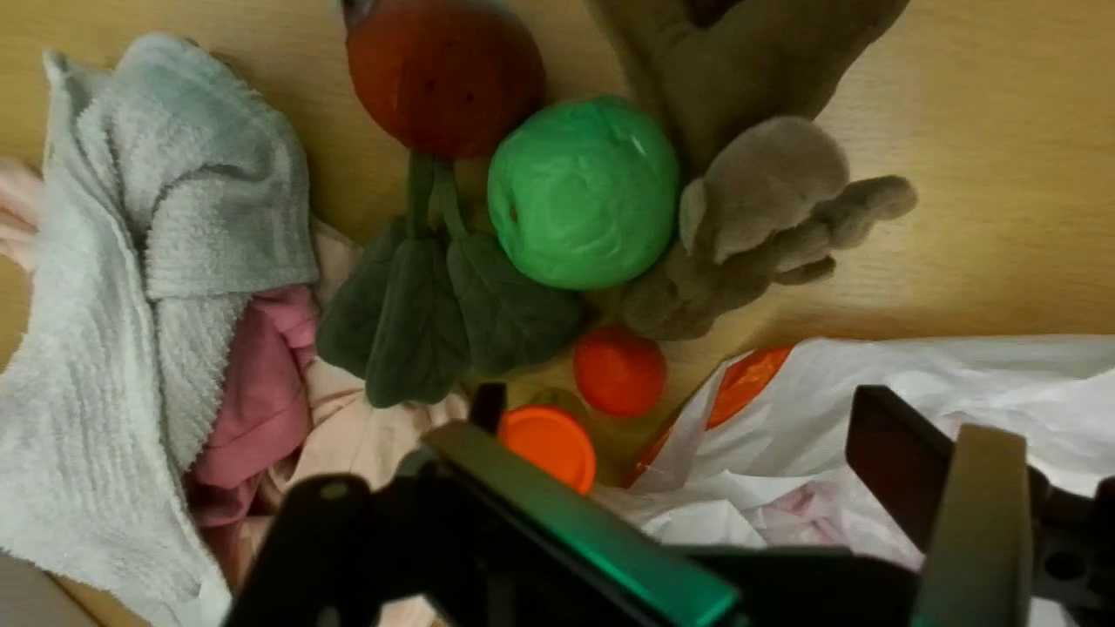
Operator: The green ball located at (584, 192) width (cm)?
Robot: 7.9
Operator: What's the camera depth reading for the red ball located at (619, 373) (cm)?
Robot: 29.8
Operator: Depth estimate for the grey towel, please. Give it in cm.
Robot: 27.3
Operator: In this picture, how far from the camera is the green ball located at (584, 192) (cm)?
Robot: 23.9
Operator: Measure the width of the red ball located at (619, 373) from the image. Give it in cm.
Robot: 4.8
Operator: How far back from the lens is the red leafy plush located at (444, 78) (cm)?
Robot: 25.4
